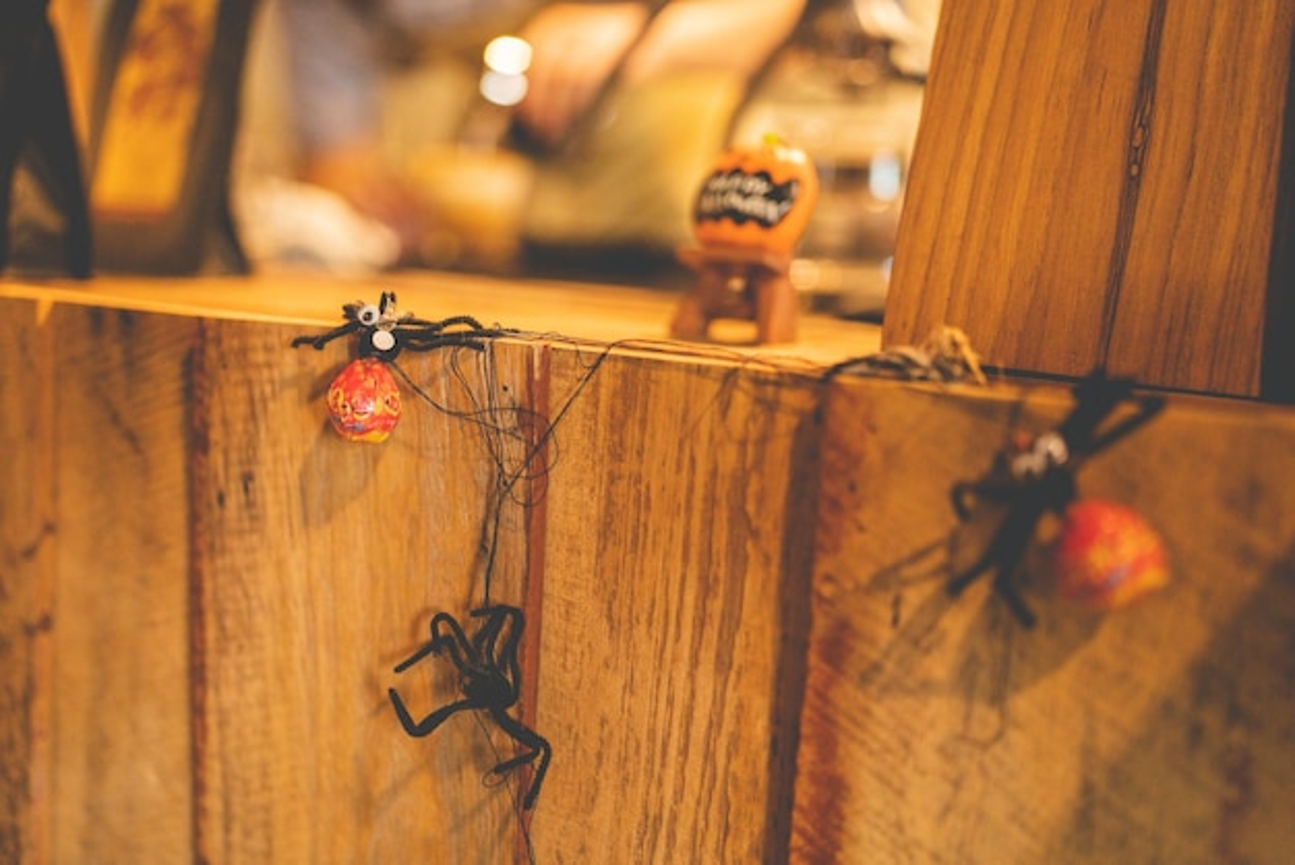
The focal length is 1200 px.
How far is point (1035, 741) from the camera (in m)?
0.337
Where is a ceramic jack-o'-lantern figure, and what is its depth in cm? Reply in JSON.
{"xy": [747, 241], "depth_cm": 43.3}
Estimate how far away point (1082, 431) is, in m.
0.317
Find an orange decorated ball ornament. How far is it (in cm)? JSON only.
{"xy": [758, 197], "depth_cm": 42.8}
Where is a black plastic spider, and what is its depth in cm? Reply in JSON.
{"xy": [1045, 479], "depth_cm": 31.6}
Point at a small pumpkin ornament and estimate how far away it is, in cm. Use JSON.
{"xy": [1107, 555], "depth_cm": 30.4}
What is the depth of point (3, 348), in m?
0.452
